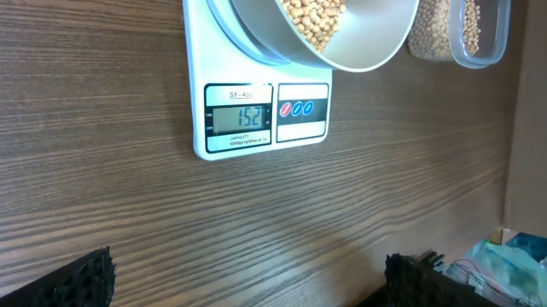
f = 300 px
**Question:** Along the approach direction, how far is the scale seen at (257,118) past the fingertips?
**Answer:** 17.8 centimetres

